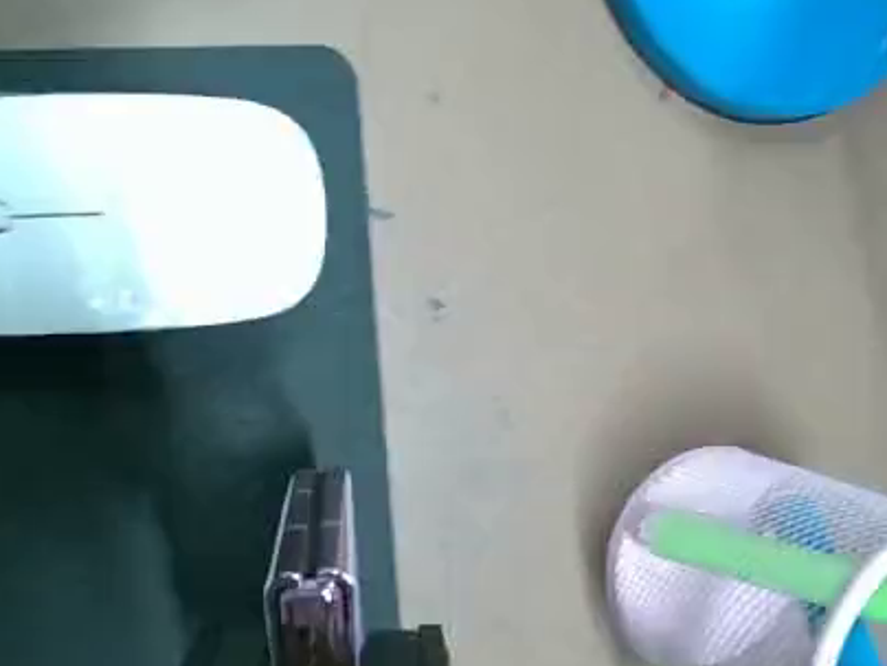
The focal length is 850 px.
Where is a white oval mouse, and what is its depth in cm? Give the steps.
Location: (20, 214)
Edges: (94, 95), (94, 333)
Size in pixels = 333 - 95 = 238 px
Actual size ~ 5.7 cm
Depth = focal length * actual size / size in pixels = 850 * 5.7 / 238 = 20.4 cm
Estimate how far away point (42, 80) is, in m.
0.220
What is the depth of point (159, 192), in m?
0.210
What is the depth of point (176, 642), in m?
0.252
